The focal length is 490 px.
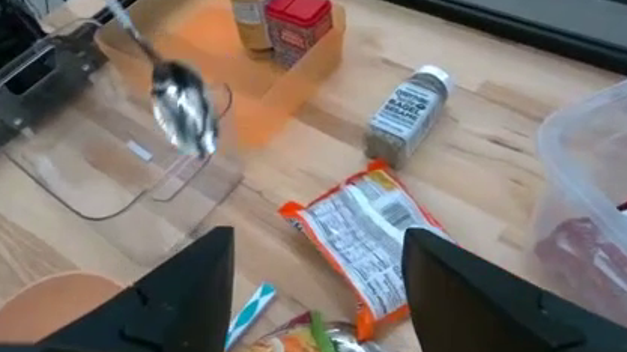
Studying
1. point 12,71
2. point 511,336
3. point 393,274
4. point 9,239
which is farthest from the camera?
point 12,71

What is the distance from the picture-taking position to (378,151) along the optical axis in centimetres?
48.6

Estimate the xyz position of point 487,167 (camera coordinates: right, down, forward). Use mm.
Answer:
(166, -8, 484)

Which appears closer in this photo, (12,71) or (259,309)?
(259,309)

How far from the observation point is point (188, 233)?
0.471m

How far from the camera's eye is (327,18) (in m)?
0.526

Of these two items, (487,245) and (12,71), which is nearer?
(487,245)

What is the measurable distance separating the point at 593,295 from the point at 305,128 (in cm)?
30.2

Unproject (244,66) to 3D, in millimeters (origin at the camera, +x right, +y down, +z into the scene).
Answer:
(-87, -136, 601)

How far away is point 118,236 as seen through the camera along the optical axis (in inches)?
18.72

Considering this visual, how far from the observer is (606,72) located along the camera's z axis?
1.772 ft

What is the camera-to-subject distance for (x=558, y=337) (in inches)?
2.51

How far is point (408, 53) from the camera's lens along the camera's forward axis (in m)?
0.586

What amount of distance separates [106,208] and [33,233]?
80mm

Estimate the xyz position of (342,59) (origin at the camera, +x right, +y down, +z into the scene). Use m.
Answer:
(0.033, -0.141, 0.593)

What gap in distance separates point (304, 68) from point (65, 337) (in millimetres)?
478

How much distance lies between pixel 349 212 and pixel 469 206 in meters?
0.116

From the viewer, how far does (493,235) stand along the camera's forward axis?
1.452 ft

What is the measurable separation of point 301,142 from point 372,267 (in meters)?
0.181

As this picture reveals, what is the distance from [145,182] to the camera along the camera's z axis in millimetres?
513

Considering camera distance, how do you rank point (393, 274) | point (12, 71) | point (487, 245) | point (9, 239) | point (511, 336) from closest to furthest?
point (511, 336), point (393, 274), point (487, 245), point (9, 239), point (12, 71)

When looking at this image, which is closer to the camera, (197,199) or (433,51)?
(197,199)

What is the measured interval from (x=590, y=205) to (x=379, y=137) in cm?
21.6
